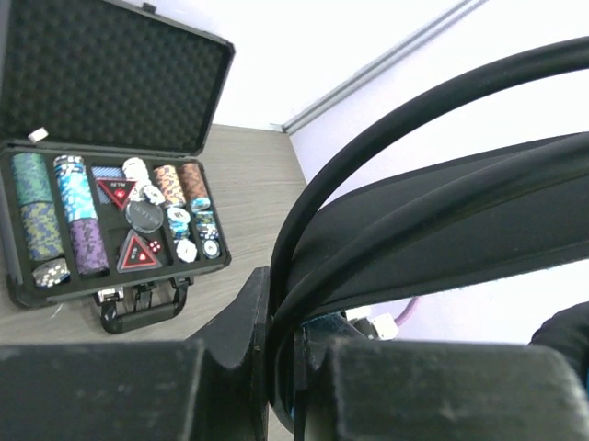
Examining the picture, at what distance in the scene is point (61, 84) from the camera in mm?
527

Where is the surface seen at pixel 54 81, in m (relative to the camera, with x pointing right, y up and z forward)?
(-0.320, 0.186, 0.520)

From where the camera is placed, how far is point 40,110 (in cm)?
52.5

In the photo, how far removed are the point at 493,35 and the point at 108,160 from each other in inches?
30.99

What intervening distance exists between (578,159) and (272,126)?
104.9 centimetres

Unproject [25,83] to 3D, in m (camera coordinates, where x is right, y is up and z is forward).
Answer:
(-0.343, 0.175, 0.495)

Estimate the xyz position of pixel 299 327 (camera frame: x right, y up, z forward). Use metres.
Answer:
(0.001, -0.024, 0.090)

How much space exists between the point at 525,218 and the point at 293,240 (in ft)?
0.182

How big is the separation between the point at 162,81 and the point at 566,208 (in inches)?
25.60

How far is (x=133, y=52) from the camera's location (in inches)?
22.56

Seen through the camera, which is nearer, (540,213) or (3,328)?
(540,213)

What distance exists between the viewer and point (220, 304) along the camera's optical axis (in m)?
0.721

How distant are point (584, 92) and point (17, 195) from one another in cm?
94.1

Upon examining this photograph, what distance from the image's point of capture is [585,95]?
2.425 ft

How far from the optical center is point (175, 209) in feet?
2.148

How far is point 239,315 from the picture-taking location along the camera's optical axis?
0.091 m

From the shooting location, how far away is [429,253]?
0.085 meters

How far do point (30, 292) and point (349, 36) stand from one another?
0.735 meters

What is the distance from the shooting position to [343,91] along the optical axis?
1.011 metres

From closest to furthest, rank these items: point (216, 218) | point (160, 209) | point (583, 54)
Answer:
point (583, 54)
point (160, 209)
point (216, 218)

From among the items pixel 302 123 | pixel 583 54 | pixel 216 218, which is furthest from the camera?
pixel 302 123

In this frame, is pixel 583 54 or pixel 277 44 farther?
pixel 277 44

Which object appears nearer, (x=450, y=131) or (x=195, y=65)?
(x=195, y=65)
